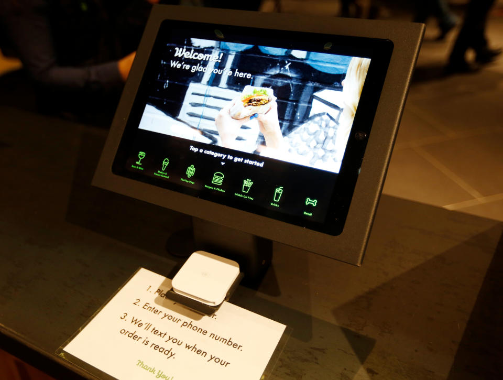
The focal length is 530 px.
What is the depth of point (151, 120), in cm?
57.9
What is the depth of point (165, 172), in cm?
56.6
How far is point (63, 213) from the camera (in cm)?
69.9
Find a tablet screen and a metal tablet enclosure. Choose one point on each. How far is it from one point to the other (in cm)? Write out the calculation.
Tablet screen: at (255, 119), depth ~ 53.7 cm
Metal tablet enclosure: at (370, 163), depth ~ 49.4 cm
Difference in the image plane ~ 11.7 cm
Depth difference = 53.7 - 49.4 = 4.3 cm
Distance = sqrt(difference in the image plane**2 + depth difference**2) = sqrt(11.7**2 + 4.3**2) = 12.5 cm
